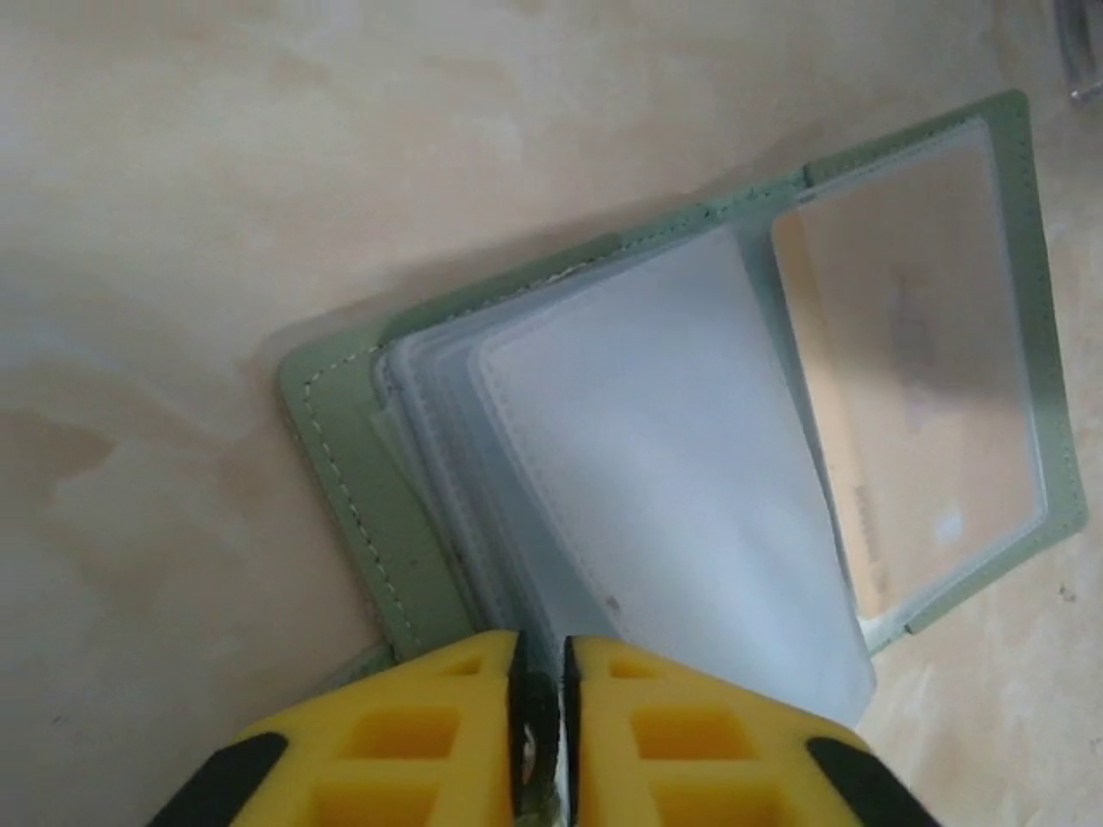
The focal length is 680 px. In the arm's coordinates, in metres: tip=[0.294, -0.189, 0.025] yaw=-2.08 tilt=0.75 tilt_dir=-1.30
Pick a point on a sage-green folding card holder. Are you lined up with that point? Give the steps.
Sage-green folding card holder: at (407, 564)
Where the gripper would land, going straight down: (503, 645)
Gap right in the image ≈ -0.015 m
Gap up in the image ≈ 0.013 m
Image right, in the arm's axes = (cos(yaw), sin(yaw)) = (cos(-2.08), sin(-2.08)) = (-0.487, -0.873)
Image up, in the arm's axes = (-sin(yaw), cos(yaw)) = (0.873, -0.487)
Move = gap right · image right + gap up · image up = -0.015 · (-0.487, -0.873) + 0.013 · (0.873, -0.487) = (0.019, 0.007) m
Target = tip + move = (0.294, -0.189) + (0.019, 0.007) = (0.313, -0.182) m
Length of the move = √(0.019² + 0.007²) = 0.02025 m
Lined up (within 0.02 m)? 0.02025 ≥ 0.02, so no
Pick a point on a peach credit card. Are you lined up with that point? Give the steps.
Peach credit card: at (893, 254)
Where the gripper would land, going straight down: (503, 645)
Gap right in the image ≈ 0.103 m
Gap up in the image ≈ 0.077 m
Image right, in the arm's axes = (cos(yaw), sin(yaw)) = (cos(-2.08), sin(-2.08)) = (-0.487, -0.873)
Image up, in the arm's axes = (-sin(yaw), cos(yaw)) = (0.873, -0.487)
Move = gap right · image right + gap up · image up = 0.103 · (-0.487, -0.873) + 0.077 · (0.873, -0.487) = (0.017, -0.127) m
Target = tip + move = (0.294, -0.189) + (0.017, -0.127) = (0.311, -0.316) m
Length of the move = √(0.017² + (-0.127)²) = 0.128 m
Lined up (within 0.02 m)? 0.128 ≥ 0.02, so no
